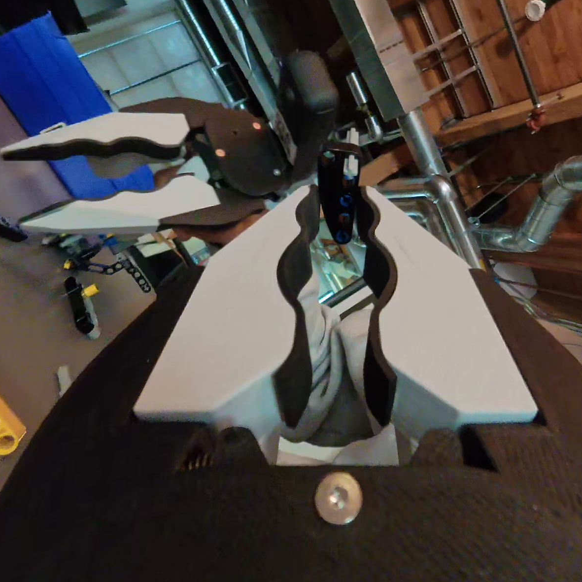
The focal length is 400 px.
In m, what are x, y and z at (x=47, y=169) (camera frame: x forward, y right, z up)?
(0.514, -0.290, 0.157)

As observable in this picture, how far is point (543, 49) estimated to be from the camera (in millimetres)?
2266

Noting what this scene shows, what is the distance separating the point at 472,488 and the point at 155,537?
3.9cm

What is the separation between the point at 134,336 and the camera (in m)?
0.084

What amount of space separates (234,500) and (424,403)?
0.107 feet

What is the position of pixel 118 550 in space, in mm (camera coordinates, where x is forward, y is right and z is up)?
(54, -19, -28)

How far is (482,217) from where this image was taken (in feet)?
11.056

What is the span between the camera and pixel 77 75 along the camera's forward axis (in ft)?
1.692

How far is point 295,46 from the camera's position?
14.809 ft

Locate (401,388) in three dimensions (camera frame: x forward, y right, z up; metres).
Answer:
(0.071, 0.020, -0.016)

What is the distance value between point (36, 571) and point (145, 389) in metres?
0.025

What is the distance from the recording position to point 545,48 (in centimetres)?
224.2

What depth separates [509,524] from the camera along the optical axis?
50 mm

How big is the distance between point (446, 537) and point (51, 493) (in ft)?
0.172

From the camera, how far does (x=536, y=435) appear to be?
0.061 metres

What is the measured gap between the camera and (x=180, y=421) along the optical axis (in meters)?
0.070
